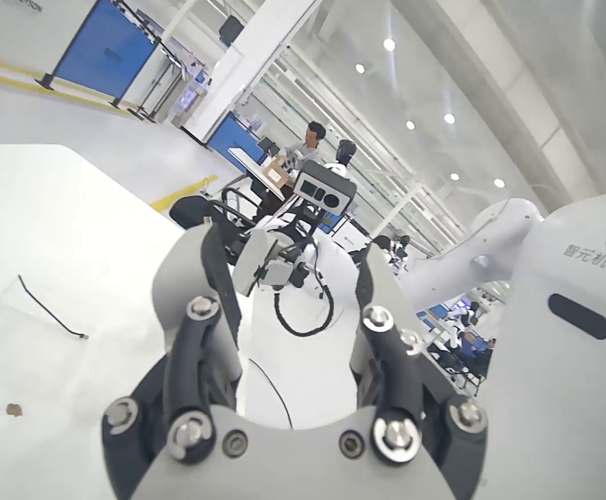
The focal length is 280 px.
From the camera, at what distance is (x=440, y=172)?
5894 mm

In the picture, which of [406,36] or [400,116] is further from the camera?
[400,116]

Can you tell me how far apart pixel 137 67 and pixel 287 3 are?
2.289m

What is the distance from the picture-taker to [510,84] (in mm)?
3809

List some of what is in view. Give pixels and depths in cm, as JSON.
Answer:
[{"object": "small brown crumb", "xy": [14, 409], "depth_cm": 21.7}]

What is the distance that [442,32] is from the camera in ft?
12.669

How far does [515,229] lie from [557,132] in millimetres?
5434

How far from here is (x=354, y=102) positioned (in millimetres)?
5479

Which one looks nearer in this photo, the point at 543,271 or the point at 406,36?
the point at 543,271

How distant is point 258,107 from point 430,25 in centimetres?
338.3

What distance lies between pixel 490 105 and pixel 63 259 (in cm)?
582.6

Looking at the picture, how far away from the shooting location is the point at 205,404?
0.063 meters

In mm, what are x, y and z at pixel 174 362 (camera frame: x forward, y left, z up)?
(68, 32, -28)

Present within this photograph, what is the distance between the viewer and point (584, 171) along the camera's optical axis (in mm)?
4347

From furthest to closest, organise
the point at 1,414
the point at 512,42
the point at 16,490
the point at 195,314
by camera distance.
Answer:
the point at 512,42
the point at 1,414
the point at 16,490
the point at 195,314

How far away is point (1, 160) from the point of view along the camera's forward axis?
43.4 centimetres

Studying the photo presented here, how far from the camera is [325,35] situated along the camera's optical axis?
483.5cm

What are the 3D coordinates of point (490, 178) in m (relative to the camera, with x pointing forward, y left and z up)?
(5.519, -3.712, 1.408)
